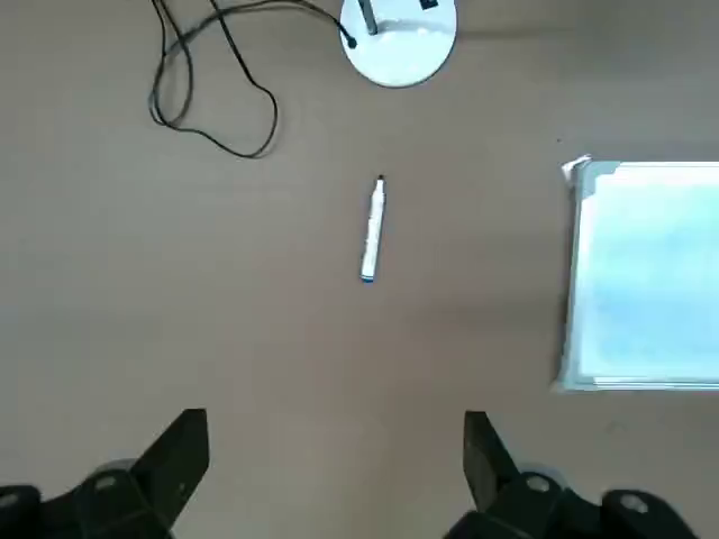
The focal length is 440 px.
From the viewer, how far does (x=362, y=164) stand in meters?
0.552

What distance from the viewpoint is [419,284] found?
0.572 m

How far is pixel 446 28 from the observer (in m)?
0.512

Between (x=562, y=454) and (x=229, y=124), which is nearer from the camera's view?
(x=229, y=124)

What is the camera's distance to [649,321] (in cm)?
56.1

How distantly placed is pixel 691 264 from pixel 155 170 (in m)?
0.697

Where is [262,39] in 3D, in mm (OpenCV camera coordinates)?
(-122, -290, 532)

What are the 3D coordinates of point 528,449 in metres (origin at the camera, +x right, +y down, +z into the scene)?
(0.232, 0.242, 0.602)

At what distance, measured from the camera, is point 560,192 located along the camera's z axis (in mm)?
546

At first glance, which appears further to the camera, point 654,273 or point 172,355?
point 172,355

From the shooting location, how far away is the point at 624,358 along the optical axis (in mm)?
570

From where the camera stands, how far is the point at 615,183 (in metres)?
0.534

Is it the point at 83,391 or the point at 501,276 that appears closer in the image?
the point at 501,276

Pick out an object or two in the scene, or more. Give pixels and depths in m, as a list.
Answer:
- marker [371, 230]: 0.557 m

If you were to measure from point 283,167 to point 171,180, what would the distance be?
149 millimetres

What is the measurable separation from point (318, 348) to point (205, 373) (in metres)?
0.164

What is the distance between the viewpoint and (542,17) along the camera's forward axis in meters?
0.514

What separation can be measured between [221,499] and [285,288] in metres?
0.332
